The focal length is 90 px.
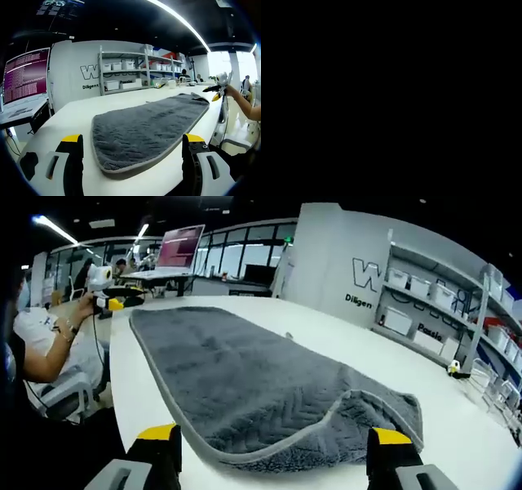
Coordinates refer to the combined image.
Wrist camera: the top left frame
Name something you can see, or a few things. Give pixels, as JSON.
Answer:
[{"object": "monitor", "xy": [25, 75]}]

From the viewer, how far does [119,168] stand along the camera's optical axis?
10.0cm

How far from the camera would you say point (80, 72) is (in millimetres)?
2291

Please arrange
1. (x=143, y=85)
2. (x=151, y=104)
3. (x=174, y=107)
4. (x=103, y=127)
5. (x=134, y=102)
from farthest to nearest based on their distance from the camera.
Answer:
1. (x=143, y=85)
2. (x=134, y=102)
3. (x=151, y=104)
4. (x=174, y=107)
5. (x=103, y=127)

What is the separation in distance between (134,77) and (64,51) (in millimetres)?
2755

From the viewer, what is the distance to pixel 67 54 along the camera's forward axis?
194.0cm

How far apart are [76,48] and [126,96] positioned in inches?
105.23

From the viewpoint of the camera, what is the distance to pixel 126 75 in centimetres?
308.9

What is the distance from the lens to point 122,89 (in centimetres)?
260.2

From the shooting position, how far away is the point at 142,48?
2912 mm

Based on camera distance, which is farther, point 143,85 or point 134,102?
point 143,85

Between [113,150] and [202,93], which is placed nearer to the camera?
[113,150]

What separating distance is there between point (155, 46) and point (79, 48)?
3330 mm

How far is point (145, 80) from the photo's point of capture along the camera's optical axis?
10.564 ft

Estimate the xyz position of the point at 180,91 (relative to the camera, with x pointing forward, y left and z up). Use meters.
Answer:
(0.869, -0.538, 0.065)

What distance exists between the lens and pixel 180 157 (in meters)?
0.118

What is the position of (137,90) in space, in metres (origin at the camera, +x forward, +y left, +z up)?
(1.272, -0.074, 0.096)

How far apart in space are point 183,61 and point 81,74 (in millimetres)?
5108
